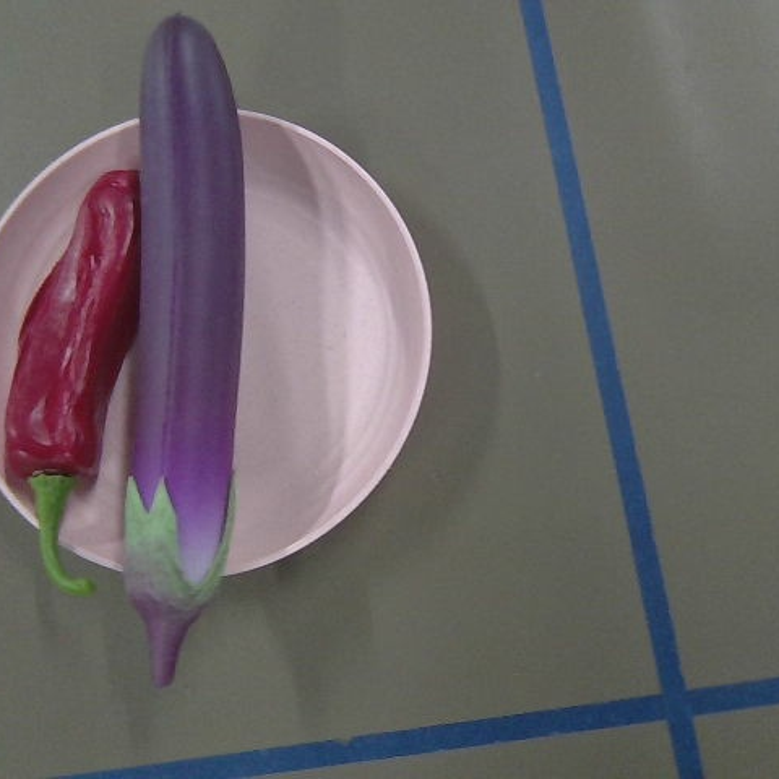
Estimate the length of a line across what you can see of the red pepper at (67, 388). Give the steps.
True size ~ 15.8 cm
Edge pixels: (41, 551), (103, 175)
Apparent size = sqrt((103 - 41)**2 + (551 - 175)**2) = 381 px
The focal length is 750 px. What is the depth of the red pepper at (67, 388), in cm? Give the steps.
Depth = focal length * true size / apparent size = 750 * 15.8 / 381 = 31.1 cm
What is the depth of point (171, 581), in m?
0.26
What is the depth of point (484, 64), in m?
0.35
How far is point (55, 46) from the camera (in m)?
0.37
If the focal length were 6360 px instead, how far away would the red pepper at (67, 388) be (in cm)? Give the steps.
Depth = focal length * true size / apparent size = 6360 * 15.8 / 381 = 263.7 cm
